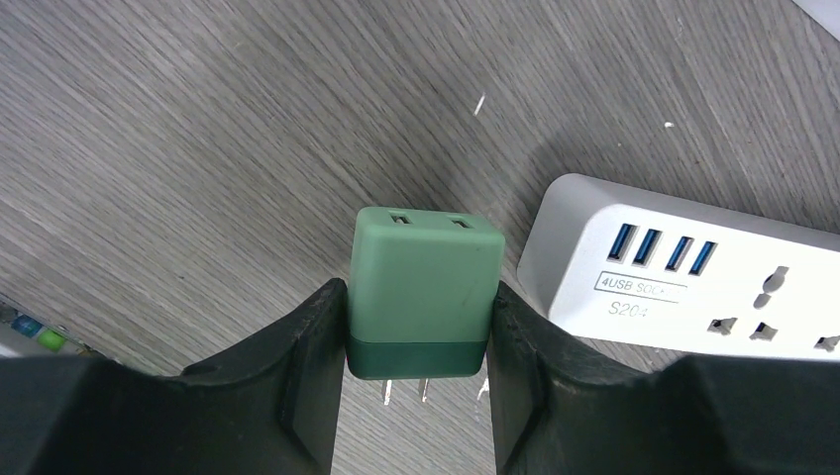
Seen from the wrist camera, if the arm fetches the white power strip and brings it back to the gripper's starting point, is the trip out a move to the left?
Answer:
no
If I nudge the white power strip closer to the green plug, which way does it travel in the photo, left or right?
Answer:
left
